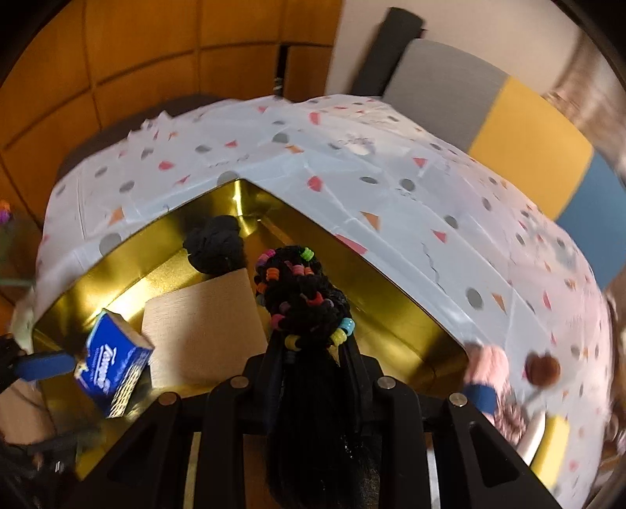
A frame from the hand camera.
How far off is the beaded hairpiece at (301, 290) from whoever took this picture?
Approximately 11.3 centimeters.
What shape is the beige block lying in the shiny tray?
Flat and rectangular
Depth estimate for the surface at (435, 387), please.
Approximately 16.6 centimeters.
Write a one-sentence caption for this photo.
A gripper reaches toward black hair with colourful bands in a gold tray on a table with a patterned cover.
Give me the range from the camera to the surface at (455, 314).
Approximately 23.4 centimeters.
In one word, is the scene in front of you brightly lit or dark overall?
Bright
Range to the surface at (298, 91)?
Approximately 98.7 centimeters.
